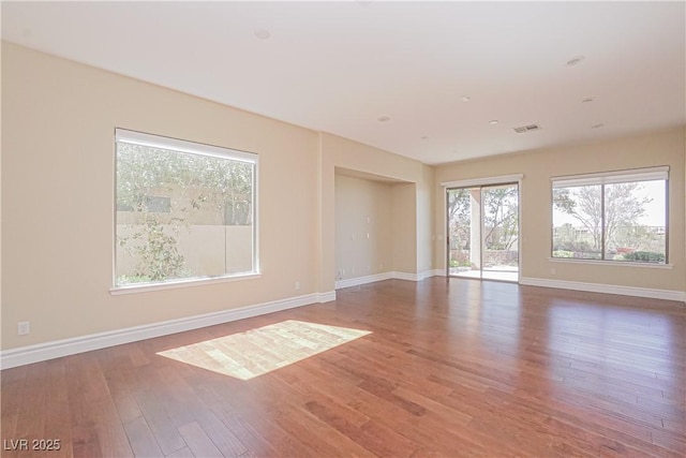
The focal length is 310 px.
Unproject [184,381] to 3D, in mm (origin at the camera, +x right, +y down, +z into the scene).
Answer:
(-1363, 1312, 2652)

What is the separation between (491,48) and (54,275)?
4.93 metres

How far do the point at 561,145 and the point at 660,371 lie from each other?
511cm

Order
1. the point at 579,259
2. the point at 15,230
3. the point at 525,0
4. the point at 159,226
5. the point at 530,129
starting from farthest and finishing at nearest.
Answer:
the point at 579,259
the point at 530,129
the point at 159,226
the point at 15,230
the point at 525,0

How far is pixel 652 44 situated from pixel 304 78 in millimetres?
3475

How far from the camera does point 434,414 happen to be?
7.10ft

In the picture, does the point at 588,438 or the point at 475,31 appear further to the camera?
the point at 475,31

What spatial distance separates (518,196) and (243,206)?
6.38m

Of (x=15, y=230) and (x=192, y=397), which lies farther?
(x=15, y=230)

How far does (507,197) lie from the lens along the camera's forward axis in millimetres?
7660

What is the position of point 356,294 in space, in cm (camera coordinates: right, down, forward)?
(27, 133, 625)

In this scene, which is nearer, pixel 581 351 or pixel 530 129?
pixel 581 351

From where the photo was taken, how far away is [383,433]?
1964 millimetres

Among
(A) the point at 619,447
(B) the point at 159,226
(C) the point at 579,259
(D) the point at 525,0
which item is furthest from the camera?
(C) the point at 579,259

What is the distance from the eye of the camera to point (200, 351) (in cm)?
331

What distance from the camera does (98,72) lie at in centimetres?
339

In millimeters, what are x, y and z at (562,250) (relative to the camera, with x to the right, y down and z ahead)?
(4865, 476, 6828)

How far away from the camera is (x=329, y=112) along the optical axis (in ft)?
15.2

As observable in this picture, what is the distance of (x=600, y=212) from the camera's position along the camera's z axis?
6.41 metres

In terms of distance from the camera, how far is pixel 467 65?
334 centimetres

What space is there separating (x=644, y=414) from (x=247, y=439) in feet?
8.96

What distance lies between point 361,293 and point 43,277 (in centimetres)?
479

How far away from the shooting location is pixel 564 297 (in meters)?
5.80
